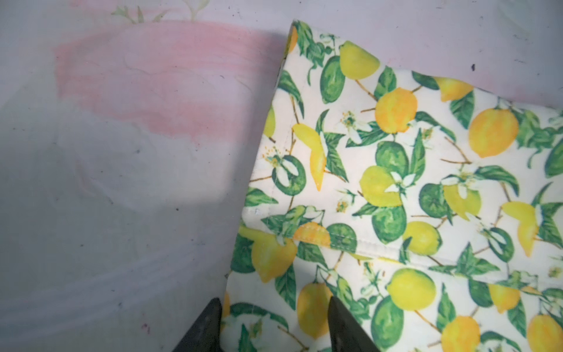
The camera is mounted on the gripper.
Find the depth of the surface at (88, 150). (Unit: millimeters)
102

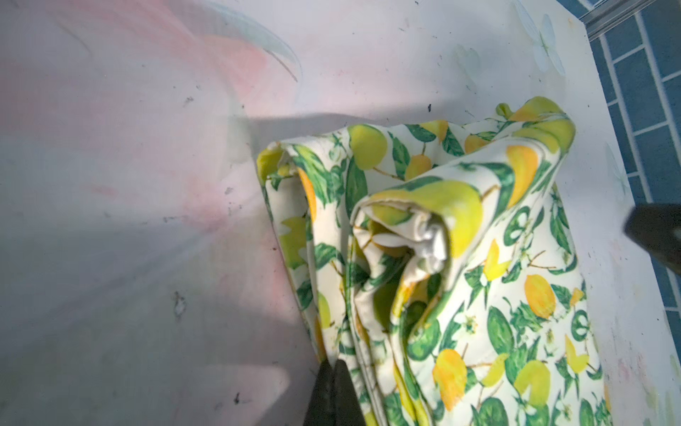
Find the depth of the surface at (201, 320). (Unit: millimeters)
81

